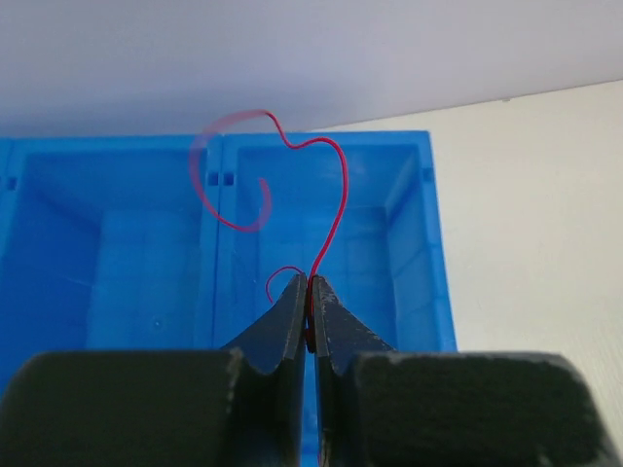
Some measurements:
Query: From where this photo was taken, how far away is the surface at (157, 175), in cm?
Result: I'd estimate 30.7 centimeters.
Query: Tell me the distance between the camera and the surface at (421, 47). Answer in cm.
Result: That's 32.2 centimeters.
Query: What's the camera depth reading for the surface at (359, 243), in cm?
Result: Close to 36.4 centimeters.
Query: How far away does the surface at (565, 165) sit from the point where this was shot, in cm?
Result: About 39.6 centimeters.
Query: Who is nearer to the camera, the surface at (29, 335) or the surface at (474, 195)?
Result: The surface at (29, 335).
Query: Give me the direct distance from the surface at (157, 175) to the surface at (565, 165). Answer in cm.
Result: Somewhere around 40.1 centimeters.
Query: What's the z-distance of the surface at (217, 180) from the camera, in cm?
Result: Roughly 26.6 centimeters from the viewpoint.
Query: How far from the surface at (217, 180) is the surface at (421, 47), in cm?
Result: approx 20.8 centimeters
